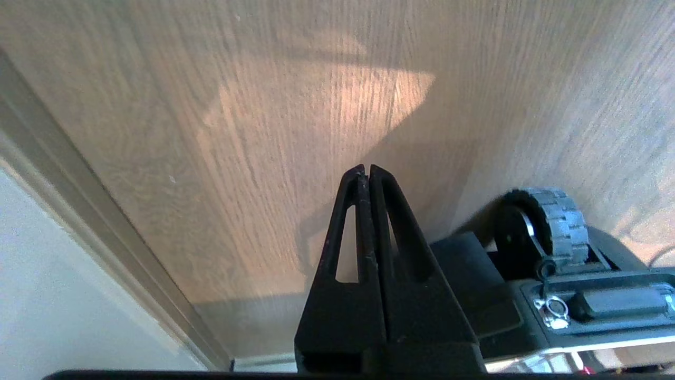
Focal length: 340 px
Prompt: Is distance camera to the spot at [156, 145] smaller than 200 mm?
Response: no

Prompt: Give me the range from the camera to the spot at [168, 121]. Reply in plain English.
Response: Approximately 380 mm.

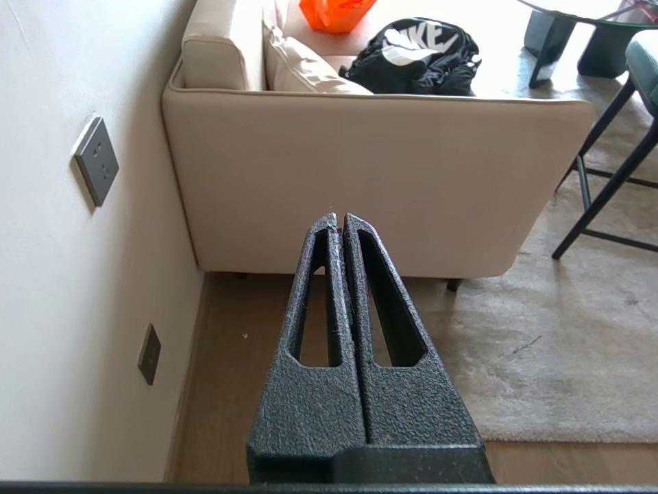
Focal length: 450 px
Prompt: Is distance camera to the spot at [164, 21] smaller than 500 mm?
Response: no

Prompt: Give me the range from the camera to the spot at [582, 461]. Reply in plain English.
Response: Approximately 1090 mm.

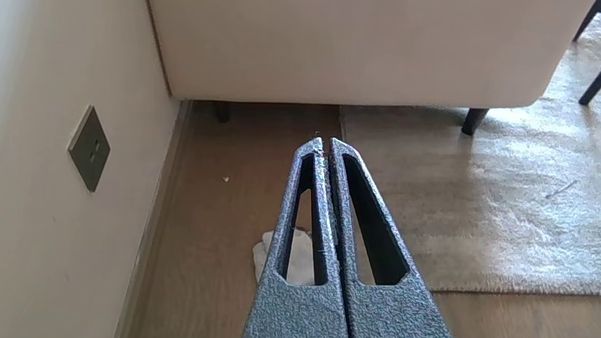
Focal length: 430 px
Prompt: Is distance camera to the spot at [179, 163] smaller than 520 mm?
Response: no

Prompt: Give me the range from the camera to the spot at [573, 32]. Reply in plain English.
Response: Approximately 857 mm.

